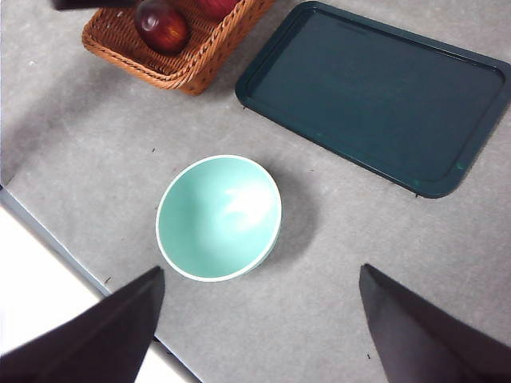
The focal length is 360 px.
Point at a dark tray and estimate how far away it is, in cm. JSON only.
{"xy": [375, 96], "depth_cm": 38.8}
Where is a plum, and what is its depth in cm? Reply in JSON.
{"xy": [161, 26], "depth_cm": 44.1}
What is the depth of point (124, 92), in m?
0.489
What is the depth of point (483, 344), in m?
0.074
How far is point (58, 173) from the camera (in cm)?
46.4
